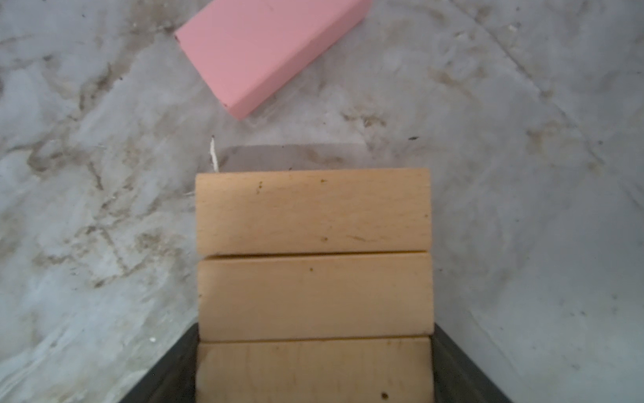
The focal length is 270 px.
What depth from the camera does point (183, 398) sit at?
7.9 cm

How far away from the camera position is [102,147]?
0.316 feet

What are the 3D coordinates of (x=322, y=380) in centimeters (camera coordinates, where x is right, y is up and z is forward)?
(0.0, -5.1, 8.5)

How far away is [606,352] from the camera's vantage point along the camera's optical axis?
0.103 meters

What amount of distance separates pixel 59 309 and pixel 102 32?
99 mm

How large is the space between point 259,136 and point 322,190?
33 millimetres

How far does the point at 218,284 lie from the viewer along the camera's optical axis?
85 mm

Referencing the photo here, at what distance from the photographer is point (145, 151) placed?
3.80 inches

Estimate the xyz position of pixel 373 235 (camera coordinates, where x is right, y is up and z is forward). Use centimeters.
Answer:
(1.6, -1.0, 8.5)

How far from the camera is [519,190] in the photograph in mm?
99

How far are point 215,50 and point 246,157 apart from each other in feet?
0.113

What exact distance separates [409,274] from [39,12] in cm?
16.1

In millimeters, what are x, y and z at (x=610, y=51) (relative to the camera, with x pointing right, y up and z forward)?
(106, 52, 97)

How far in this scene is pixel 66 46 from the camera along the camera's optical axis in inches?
3.70

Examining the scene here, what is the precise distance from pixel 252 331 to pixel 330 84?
83 millimetres

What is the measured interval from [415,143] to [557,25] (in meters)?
0.066

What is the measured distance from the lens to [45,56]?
94 mm

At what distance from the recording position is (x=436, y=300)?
0.331 feet
